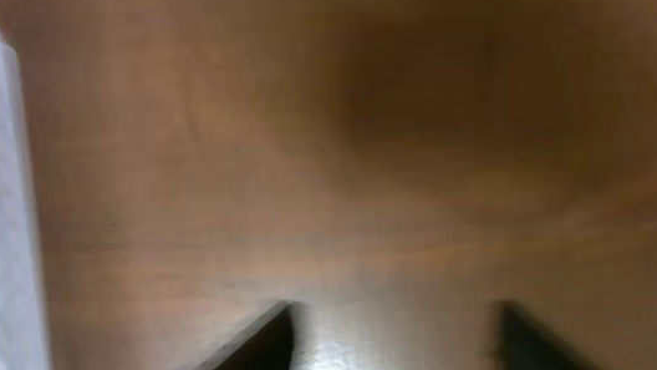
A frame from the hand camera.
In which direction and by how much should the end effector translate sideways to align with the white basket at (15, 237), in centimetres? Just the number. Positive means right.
-16.3
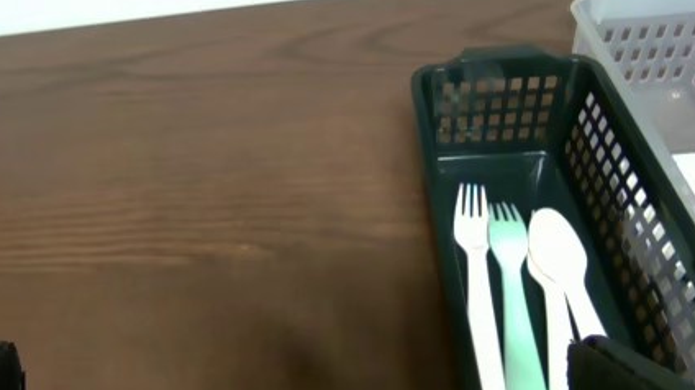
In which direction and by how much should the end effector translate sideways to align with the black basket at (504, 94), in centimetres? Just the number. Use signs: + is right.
+13.9
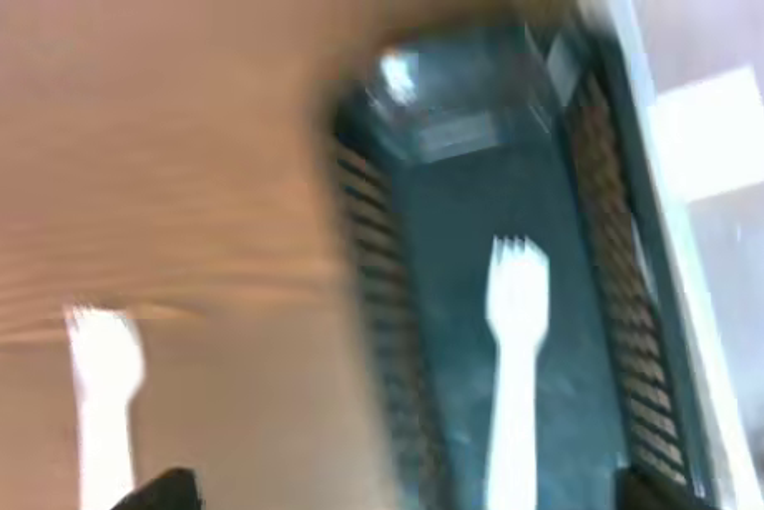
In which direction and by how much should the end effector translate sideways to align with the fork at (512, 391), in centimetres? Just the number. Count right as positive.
+5.1
